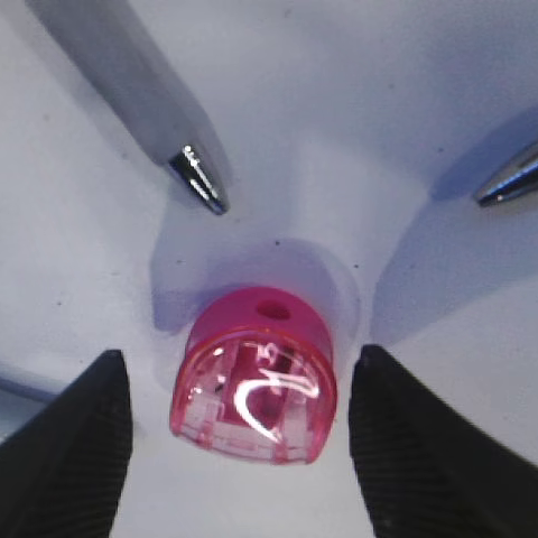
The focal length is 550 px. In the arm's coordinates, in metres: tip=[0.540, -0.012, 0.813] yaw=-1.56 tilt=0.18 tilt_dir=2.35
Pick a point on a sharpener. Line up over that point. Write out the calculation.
Sharpener: pixel (257, 387)
Going straight down, the gripper lands at: (236, 362)
Error right in the image ≈ 0.005 m
Error up in the image ≈ -0.004 m
Image right, in the arm's axes = (cos(yaw), sin(yaw)) = (cos(-1.56), sin(-1.56)) = (0.011, -1.000)
Image up, in the arm's axes = (-sin(yaw), cos(yaw)) = (1.000, 0.011)
Move = error right · image right + error up · image up = 0.005 · (0.011, -1.000) + (-0.004) · (1.000, 0.011) = (-0.004, -0.005) m
Target = tip + move = (0.540, -0.012) + (-0.004, -0.005) = (0.536, -0.017) m
Length of the move = √((-0.004)² + (-0.005)²) = 0.006 m
Lined up before the move (within 0.02 m)? 0.006 < 0.02, so yes
